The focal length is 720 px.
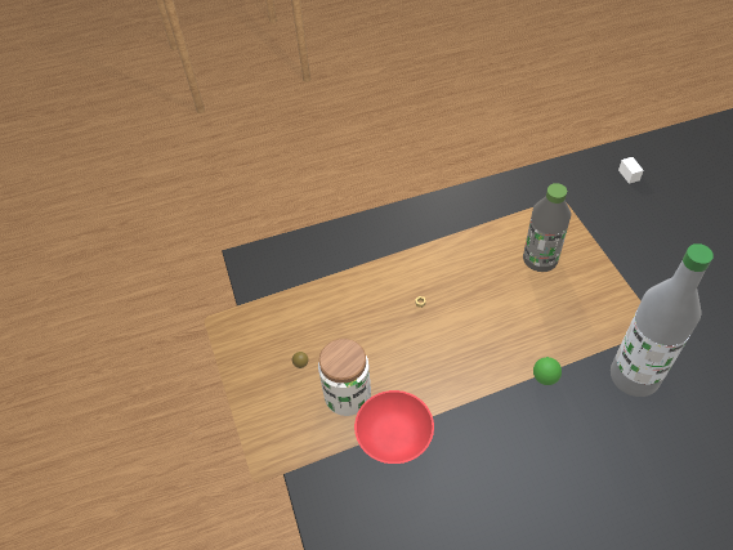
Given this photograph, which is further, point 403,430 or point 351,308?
point 351,308

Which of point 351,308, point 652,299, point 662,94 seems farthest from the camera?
point 662,94

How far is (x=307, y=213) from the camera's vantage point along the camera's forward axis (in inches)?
84.66

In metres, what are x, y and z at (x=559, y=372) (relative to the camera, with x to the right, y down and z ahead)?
(0.289, 0.147, 1.070)

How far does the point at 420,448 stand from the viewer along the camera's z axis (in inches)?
40.32

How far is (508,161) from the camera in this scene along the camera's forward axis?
224.0 cm

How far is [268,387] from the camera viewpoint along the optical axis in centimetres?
111.6

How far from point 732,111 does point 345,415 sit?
39.55 inches

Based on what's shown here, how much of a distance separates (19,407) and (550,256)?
4.504ft

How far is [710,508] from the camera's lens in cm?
97.3

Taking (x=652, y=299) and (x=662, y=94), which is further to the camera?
(x=662, y=94)

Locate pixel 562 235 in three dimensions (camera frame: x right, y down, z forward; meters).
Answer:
(0.315, -0.064, 1.152)

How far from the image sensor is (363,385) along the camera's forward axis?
102.7 cm

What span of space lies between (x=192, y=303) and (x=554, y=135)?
1.24 m

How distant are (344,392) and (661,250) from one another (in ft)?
2.04

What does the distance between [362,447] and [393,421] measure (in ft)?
0.24

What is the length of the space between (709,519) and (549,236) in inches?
18.41

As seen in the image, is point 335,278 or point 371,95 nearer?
point 335,278

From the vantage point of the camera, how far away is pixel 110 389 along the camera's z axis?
5.987ft

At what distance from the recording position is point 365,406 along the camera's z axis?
1056 millimetres

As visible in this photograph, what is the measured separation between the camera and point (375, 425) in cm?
106.4

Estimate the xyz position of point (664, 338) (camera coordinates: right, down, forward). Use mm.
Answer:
(394, 84, 945)

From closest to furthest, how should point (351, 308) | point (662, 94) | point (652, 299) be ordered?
1. point (652, 299)
2. point (351, 308)
3. point (662, 94)
